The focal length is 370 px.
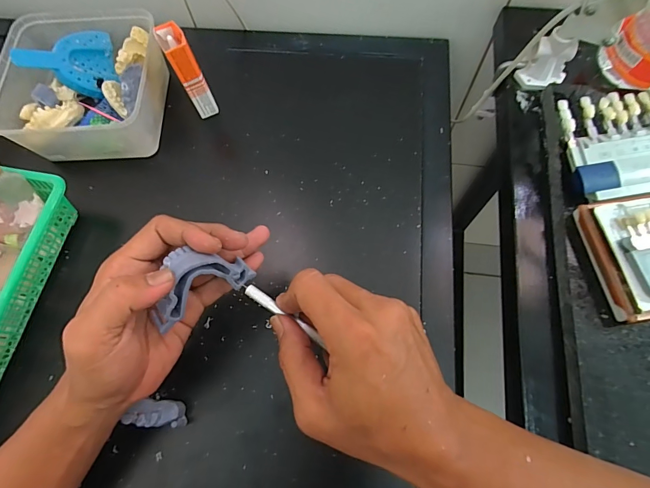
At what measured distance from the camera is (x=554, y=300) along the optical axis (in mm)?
313

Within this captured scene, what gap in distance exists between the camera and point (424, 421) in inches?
8.15

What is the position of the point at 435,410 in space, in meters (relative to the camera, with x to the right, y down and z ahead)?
(0.065, 0.097, 0.215)

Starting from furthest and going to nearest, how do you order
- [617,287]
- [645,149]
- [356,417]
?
[645,149] > [617,287] > [356,417]

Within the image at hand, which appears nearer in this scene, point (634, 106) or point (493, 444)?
point (493, 444)

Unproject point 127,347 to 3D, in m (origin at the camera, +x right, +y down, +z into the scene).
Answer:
(-0.127, 0.066, 0.236)

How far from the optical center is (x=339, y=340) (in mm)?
199

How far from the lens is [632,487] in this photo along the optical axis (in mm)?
201

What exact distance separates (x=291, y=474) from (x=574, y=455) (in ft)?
0.71

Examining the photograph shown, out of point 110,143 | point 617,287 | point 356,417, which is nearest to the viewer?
point 356,417

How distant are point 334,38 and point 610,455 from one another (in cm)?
50.9

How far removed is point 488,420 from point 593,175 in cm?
22.3

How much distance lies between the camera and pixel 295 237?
1.281 feet

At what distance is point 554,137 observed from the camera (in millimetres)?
352

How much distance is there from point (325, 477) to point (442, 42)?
51.3cm

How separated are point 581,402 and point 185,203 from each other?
0.41m

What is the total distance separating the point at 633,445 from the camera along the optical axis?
25.2cm

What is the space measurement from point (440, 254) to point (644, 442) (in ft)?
0.67

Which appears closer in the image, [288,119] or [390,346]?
[390,346]

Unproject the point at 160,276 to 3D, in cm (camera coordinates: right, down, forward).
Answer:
(-10.8, 2.1, 24.2)

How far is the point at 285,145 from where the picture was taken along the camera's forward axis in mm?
430

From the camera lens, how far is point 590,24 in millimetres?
324

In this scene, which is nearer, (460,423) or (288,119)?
(460,423)
